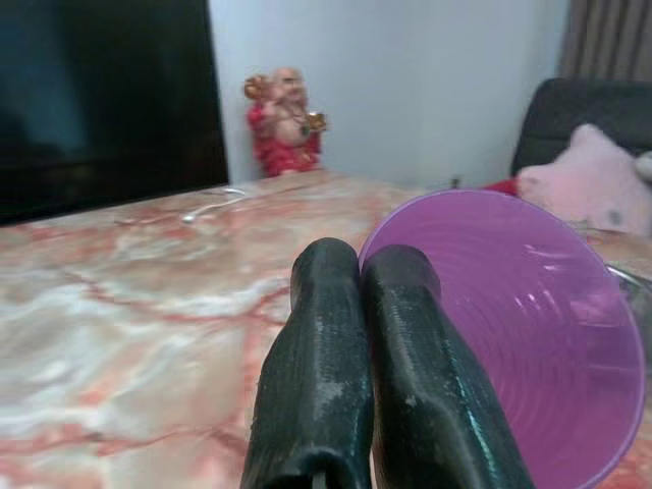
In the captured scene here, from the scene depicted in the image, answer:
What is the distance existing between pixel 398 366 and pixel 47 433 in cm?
32.3

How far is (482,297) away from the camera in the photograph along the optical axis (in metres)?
0.132

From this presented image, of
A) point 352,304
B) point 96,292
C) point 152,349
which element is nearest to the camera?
point 352,304

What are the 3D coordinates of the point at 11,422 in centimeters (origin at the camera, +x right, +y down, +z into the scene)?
(-22.8, 12.7, 29.3)

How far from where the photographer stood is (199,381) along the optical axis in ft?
1.090

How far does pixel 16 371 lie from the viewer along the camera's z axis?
1.131ft

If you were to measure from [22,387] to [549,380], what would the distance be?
38.0cm

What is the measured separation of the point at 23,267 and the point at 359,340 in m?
0.634

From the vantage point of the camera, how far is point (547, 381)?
116 millimetres

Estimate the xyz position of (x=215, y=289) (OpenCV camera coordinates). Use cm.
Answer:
(-13.2, 5.2, 47.7)

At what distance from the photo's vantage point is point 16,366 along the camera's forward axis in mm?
352

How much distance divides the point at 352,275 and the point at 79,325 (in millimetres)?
419

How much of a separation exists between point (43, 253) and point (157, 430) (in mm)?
444

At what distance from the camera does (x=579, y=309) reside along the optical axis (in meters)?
0.113

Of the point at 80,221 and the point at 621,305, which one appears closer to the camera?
the point at 621,305

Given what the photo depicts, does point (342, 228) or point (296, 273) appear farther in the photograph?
point (342, 228)

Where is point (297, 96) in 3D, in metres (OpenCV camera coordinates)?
(-0.112, -0.522, 1.441)

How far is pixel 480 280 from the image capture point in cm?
13.1

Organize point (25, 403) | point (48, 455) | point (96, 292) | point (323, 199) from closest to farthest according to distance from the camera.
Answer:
point (48, 455) < point (25, 403) < point (96, 292) < point (323, 199)

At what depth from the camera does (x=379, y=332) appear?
0.231 feet

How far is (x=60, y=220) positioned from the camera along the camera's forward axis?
0.742 meters

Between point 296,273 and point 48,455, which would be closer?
point 296,273

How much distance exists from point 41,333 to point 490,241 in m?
0.435
